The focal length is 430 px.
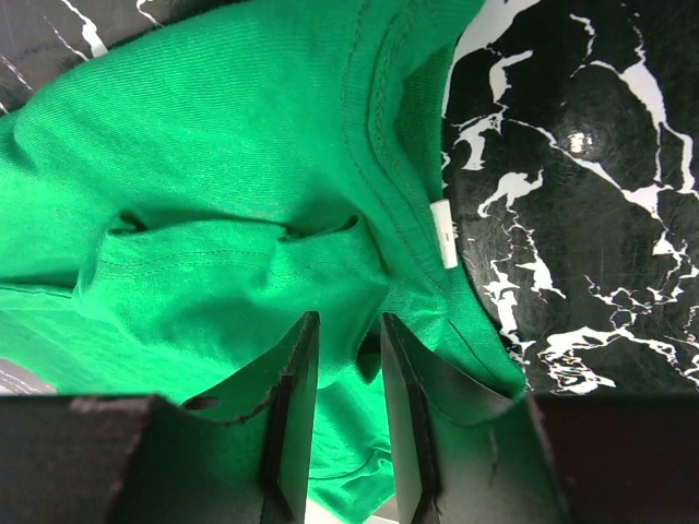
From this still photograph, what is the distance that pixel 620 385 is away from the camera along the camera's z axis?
181mm

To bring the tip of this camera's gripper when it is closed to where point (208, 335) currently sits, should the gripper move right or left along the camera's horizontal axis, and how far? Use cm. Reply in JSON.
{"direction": "left", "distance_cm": 6.4}

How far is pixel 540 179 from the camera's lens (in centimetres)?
12.2

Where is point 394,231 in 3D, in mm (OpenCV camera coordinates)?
(12, -10, 124)

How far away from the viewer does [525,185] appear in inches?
4.91

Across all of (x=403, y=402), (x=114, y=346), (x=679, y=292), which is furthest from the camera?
(x=114, y=346)

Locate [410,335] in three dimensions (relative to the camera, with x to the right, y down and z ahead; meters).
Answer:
(0.016, 0.019, 0.121)

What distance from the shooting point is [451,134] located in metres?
0.120

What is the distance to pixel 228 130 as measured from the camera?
0.413 ft

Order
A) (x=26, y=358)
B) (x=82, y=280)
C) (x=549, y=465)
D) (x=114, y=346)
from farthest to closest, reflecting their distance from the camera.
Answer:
(x=26, y=358), (x=114, y=346), (x=82, y=280), (x=549, y=465)

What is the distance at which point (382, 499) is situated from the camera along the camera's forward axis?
0.368 metres

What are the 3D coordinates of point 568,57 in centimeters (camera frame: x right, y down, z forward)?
(4.9, -4.8, 9.7)

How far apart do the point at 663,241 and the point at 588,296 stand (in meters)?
0.032

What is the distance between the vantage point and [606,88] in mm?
99

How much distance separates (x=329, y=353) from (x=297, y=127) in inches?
3.12

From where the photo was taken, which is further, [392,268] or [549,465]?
[392,268]

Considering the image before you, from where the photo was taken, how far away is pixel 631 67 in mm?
94

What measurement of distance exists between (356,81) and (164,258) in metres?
0.128

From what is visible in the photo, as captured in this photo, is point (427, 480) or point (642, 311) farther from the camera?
point (642, 311)

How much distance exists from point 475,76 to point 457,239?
5.7cm

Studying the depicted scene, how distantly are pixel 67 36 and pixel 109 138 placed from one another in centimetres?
3.2

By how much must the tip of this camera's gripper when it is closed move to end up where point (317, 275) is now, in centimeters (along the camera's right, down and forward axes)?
(-1.1, -1.6, 0.2)

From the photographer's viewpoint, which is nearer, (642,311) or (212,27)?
(212,27)

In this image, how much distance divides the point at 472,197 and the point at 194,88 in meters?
0.086

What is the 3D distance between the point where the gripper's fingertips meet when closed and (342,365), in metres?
0.016

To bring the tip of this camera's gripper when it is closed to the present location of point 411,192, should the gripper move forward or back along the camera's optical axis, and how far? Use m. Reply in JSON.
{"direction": "back", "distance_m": 0.045}

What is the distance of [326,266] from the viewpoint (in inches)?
5.83
